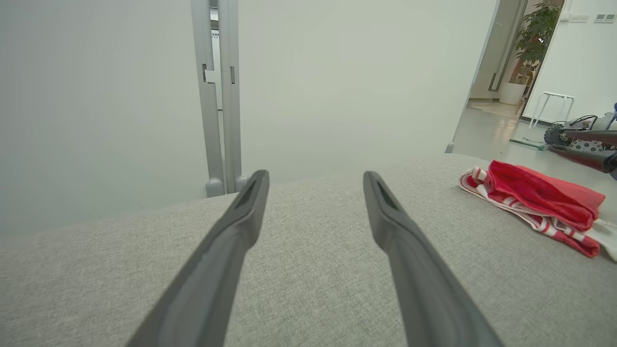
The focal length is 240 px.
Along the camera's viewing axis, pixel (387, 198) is 92 mm out.
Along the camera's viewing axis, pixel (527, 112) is 3291 mm out.
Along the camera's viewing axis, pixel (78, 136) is 423 mm out.
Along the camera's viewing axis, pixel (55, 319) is 138 mm out.
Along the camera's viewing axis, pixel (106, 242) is 208 mm out.
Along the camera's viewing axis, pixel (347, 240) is 228 mm out.
